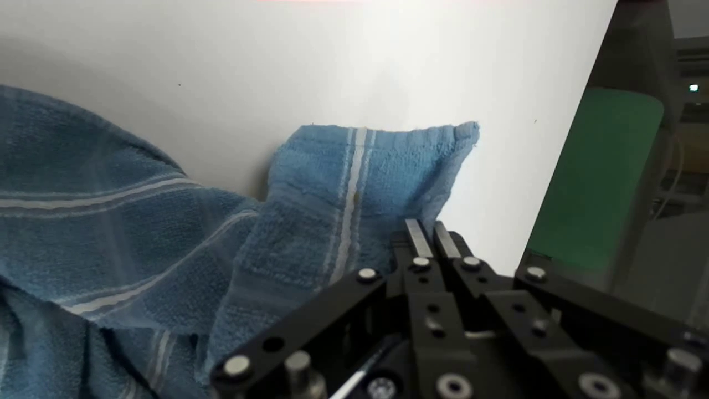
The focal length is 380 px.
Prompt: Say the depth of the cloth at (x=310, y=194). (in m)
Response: about 0.175 m

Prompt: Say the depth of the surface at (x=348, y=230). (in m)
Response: about 0.173 m

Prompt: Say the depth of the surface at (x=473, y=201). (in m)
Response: about 0.485 m

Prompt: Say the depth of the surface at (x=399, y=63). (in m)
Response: about 0.351 m

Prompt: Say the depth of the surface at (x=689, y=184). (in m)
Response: about 2.404 m

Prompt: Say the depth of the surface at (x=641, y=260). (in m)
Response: about 2.497 m

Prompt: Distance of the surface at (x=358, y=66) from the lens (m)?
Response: about 0.321 m

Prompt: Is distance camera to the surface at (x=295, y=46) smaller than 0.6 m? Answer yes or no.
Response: yes

